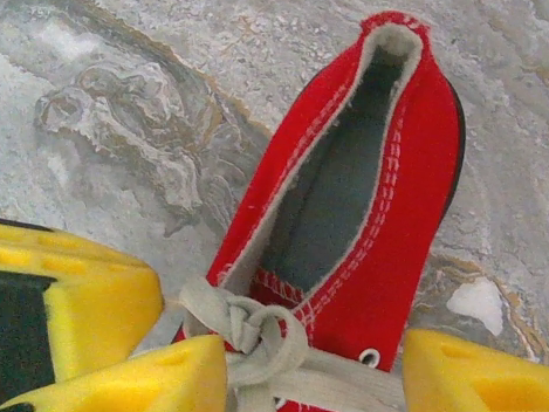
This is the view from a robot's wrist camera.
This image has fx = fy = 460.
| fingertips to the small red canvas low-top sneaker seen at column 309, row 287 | 4.3 cm |
